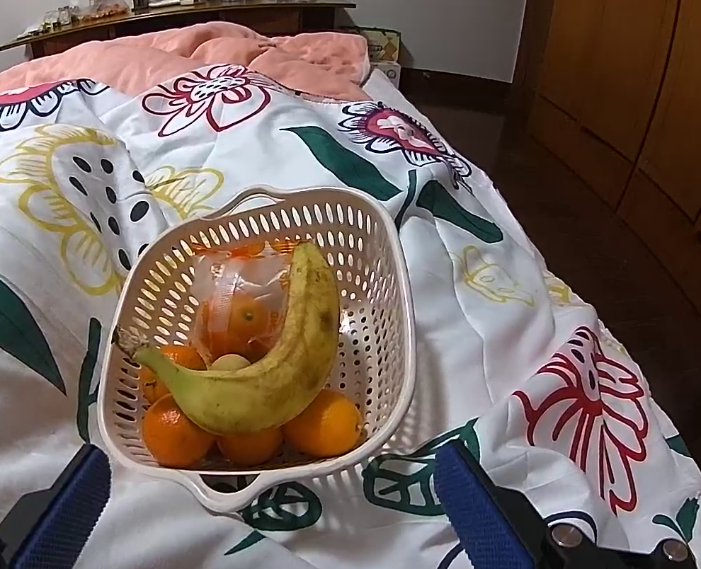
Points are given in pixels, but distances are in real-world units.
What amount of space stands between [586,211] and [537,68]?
5.181ft

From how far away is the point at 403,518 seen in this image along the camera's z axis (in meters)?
0.176

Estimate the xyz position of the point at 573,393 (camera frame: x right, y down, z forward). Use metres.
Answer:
(0.142, 0.062, 0.240)

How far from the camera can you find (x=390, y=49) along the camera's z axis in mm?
2647

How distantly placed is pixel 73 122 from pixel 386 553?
53.3cm

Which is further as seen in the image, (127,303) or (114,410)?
(127,303)

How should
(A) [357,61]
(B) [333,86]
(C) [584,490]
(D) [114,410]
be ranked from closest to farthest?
(C) [584,490] < (D) [114,410] < (B) [333,86] < (A) [357,61]

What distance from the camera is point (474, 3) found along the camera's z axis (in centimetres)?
262.5

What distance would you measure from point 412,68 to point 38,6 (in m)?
2.614

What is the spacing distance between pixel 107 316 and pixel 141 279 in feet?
0.109

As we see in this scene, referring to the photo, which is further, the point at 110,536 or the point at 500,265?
the point at 500,265

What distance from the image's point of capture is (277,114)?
459mm

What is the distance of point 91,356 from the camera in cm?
21.1

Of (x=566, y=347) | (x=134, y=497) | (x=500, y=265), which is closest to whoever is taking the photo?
(x=134, y=497)

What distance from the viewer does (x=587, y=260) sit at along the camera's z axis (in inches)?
61.65

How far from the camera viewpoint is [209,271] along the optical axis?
26.5 cm

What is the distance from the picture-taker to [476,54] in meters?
2.922

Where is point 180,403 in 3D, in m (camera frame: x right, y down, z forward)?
(-0.076, 0.053, 0.180)

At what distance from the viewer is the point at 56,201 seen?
0.252 meters

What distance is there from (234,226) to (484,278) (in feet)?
0.678

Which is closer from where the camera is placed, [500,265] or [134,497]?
[134,497]

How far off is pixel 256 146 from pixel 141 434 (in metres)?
0.312

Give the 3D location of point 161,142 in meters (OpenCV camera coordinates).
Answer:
(-0.206, -0.166, 0.442)
